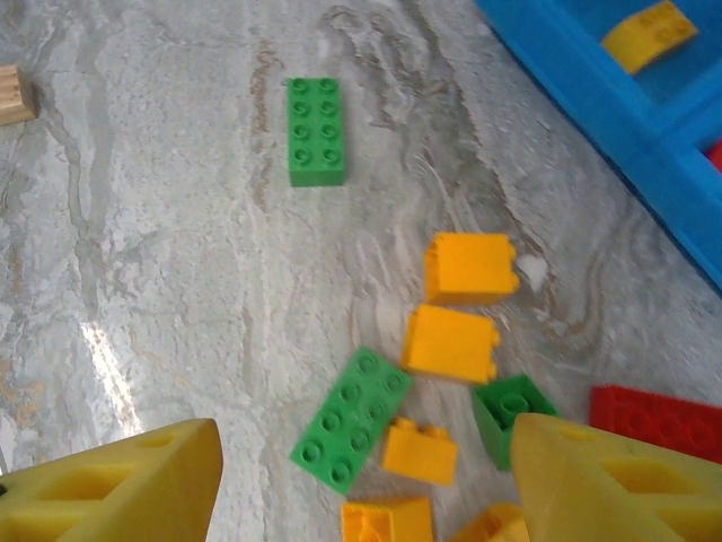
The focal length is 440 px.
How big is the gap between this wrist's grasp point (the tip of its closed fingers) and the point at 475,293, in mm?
144

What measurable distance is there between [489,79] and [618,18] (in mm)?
118

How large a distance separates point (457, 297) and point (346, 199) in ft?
0.29

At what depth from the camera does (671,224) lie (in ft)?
0.82

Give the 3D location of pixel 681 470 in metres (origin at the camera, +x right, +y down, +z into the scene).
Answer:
(0.049, 0.030, 0.067)

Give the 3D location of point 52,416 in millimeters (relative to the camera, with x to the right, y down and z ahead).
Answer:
(-155, 72, 218)

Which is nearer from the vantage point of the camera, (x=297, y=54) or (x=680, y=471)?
(x=680, y=471)

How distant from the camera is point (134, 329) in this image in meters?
0.23

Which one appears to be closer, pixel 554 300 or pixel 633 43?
pixel 554 300

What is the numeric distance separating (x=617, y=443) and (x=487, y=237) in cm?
16.3

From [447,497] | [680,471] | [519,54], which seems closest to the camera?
[680,471]

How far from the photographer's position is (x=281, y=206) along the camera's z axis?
0.26 metres

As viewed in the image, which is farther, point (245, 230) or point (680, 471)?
point (245, 230)

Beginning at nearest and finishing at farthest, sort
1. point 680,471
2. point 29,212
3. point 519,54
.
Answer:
1. point 680,471
2. point 29,212
3. point 519,54

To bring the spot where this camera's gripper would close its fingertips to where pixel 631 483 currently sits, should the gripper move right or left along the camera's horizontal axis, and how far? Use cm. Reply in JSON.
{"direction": "right", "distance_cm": 4.3}

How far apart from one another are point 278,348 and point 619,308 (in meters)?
0.20

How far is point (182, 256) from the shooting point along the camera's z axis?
24.7 centimetres

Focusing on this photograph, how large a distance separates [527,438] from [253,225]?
0.20 m

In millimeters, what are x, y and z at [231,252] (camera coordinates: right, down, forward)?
(-74, -11, 250)

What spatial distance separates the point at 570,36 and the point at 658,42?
0.09 meters

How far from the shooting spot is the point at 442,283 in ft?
0.72

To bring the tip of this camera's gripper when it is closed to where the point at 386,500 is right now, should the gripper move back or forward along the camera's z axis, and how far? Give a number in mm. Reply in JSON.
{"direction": "forward", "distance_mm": 115}

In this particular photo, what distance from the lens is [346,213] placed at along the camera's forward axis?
26.2cm

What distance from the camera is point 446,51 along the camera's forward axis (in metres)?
0.30

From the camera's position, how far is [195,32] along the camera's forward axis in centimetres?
29.2

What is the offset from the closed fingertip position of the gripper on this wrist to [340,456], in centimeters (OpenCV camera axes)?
(-1.1, 5.1, 11.1)

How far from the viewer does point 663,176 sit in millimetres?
236
